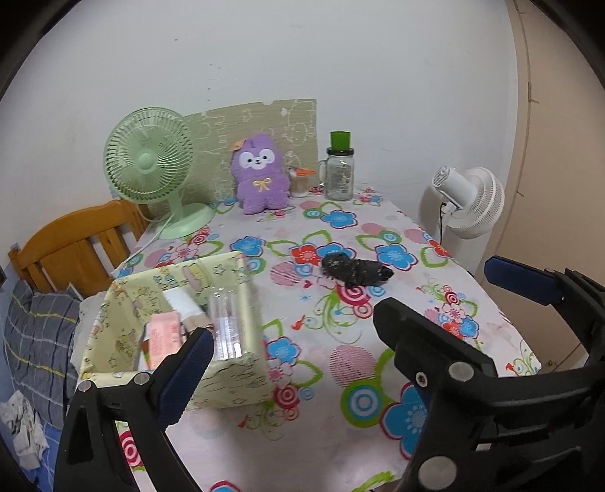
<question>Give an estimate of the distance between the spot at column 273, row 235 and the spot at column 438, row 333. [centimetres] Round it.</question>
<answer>45 cm</answer>
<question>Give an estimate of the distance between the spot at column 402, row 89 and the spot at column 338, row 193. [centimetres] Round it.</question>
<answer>46 cm</answer>
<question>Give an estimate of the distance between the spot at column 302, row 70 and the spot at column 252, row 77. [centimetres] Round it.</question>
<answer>14 cm</answer>
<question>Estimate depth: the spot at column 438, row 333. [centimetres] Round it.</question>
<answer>6 cm</answer>
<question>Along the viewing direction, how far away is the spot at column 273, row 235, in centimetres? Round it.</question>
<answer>49 cm</answer>
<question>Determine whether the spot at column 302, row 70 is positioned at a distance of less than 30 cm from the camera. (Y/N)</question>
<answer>N</answer>
